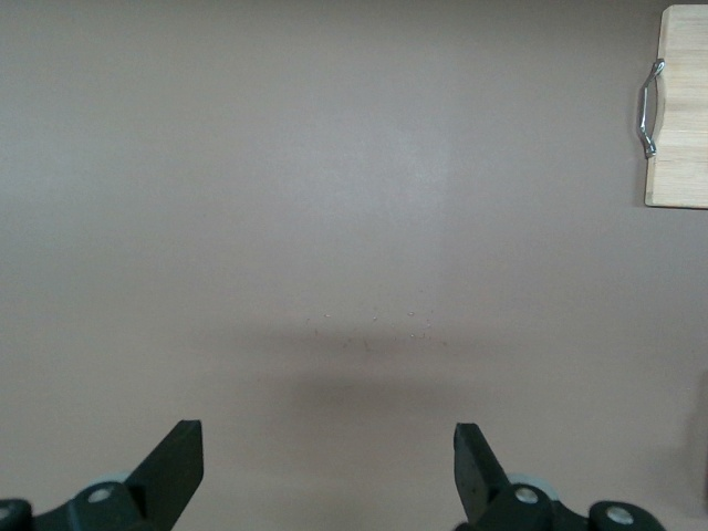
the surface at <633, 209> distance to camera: 54.0cm
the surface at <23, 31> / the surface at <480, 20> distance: 59.4cm
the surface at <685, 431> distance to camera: 55.9cm
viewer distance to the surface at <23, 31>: 56.3cm
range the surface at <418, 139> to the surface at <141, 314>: 44.1cm
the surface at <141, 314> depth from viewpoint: 58.6cm
